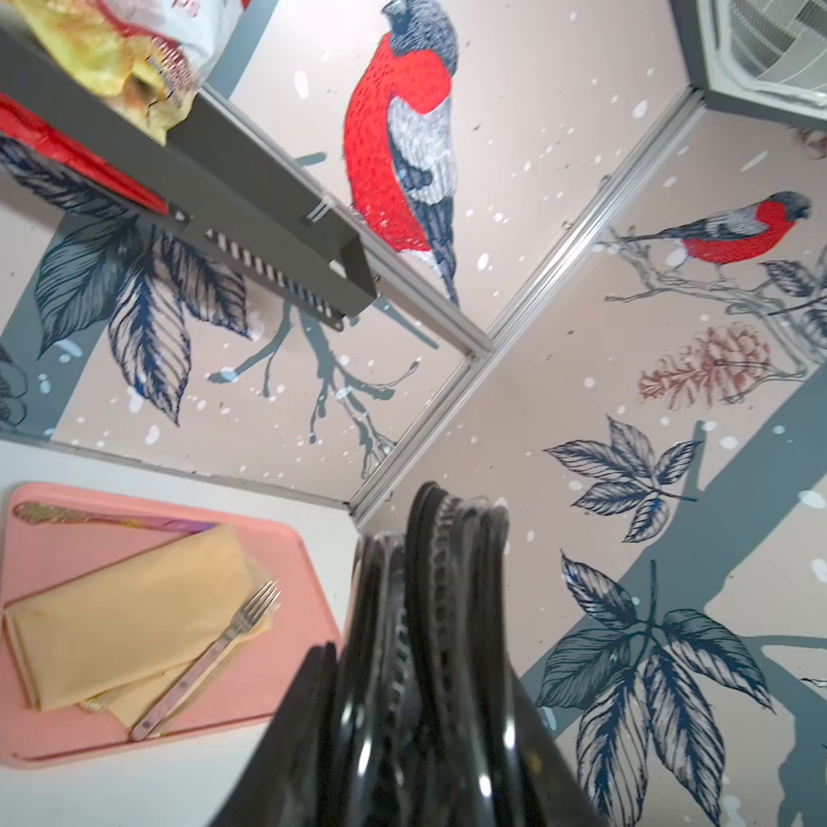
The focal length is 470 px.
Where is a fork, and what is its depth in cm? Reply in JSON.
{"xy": [260, 604], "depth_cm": 57.1}
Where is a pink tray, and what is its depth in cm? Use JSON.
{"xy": [53, 555], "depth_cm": 45.8}
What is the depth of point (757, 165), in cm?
70.1
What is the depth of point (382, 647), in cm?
7.0
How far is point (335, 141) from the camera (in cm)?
57.2
